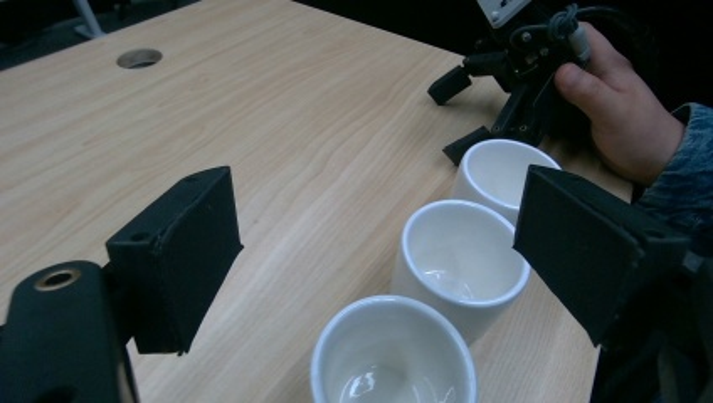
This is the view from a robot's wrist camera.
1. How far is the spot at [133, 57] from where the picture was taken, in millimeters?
The camera is 425 millimeters from the spot at [133, 57].
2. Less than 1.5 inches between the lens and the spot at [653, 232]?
Nope.
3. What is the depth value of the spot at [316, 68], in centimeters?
I'd say 42.5 centimeters.
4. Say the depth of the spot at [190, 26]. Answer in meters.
The depth is 0.486 meters.
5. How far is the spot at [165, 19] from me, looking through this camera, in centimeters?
Maybe 49.8 centimeters.
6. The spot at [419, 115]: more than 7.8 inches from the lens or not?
Yep.
